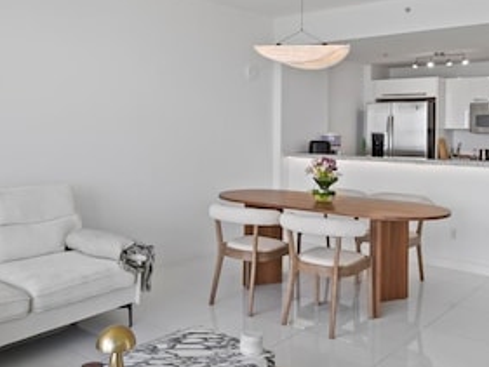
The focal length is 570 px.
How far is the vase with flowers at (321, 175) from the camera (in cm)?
468.0
